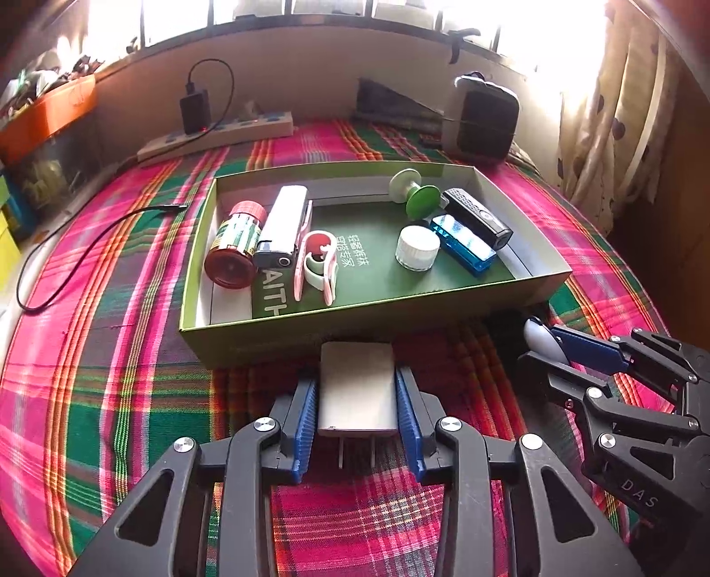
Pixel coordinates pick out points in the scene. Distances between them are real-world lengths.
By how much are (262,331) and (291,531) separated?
89 millimetres

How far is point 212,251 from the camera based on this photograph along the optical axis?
133 millimetres

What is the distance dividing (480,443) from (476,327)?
0.330 feet

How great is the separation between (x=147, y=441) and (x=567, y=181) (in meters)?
0.728

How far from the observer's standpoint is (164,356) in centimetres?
12.5

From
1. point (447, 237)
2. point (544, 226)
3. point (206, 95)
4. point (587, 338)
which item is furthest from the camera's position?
point (206, 95)

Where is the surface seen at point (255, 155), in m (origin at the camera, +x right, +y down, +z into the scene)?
(-0.124, -0.185, 0.294)

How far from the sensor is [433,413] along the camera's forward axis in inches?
3.30

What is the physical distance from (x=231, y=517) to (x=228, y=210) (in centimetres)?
21.7

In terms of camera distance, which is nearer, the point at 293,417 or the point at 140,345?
the point at 293,417

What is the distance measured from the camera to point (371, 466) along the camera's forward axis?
105 mm

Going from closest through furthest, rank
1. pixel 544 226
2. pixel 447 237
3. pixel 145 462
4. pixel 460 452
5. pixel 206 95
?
pixel 460 452, pixel 145 462, pixel 447 237, pixel 544 226, pixel 206 95

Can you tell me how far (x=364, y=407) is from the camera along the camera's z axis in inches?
4.03

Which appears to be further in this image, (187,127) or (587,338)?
(187,127)

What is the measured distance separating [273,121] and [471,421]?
1.399 ft

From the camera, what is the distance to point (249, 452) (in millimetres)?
64

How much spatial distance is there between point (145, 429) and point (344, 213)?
0.204 metres

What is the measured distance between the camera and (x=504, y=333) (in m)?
0.155

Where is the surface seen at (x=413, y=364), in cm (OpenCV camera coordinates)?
(3.1, 3.3, 13.8)

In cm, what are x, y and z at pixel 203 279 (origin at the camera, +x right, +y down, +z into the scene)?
(-8.4, -1.2, 13.5)

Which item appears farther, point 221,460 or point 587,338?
point 587,338

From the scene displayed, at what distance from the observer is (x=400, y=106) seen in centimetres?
39.6

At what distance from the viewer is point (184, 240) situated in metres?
0.183
